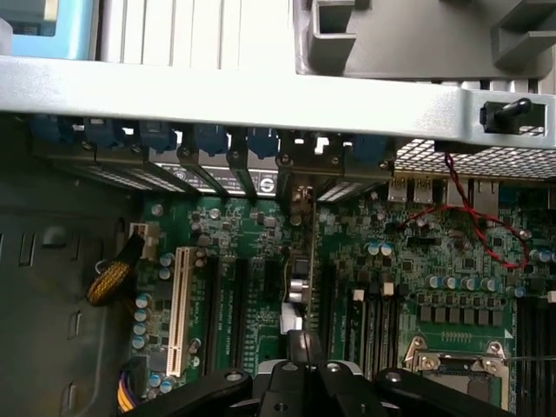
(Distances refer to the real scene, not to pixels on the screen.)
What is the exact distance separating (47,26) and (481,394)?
407 mm

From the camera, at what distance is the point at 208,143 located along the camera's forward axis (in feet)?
0.43

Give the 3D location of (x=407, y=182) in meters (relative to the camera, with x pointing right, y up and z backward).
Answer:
(0.090, 0.021, -0.237)

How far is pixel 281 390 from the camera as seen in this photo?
0.306ft

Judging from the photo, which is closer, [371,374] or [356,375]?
[356,375]

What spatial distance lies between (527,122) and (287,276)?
0.567ft

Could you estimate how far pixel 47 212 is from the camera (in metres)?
0.15

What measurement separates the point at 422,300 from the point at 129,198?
0.721 feet

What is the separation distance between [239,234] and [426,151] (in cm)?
13.5

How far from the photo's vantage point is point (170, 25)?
0.911 feet

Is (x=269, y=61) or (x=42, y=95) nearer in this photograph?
(x=42, y=95)

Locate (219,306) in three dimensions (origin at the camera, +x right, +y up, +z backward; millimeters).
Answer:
(-41, -67, -243)

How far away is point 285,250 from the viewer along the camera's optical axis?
0.809ft

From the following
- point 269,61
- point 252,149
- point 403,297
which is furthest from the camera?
point 269,61

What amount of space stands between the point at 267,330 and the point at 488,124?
0.633 feet

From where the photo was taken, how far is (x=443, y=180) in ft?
0.75

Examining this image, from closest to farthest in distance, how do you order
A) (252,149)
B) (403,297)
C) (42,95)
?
(42,95)
(252,149)
(403,297)

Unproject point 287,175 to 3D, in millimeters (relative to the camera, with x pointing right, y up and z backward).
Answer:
(5, 16, -148)

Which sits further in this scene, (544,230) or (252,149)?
(544,230)

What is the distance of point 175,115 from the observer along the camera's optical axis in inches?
3.90

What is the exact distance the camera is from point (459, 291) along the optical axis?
246 mm

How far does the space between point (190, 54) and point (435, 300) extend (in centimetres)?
26.8

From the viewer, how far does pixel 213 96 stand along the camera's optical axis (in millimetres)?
99
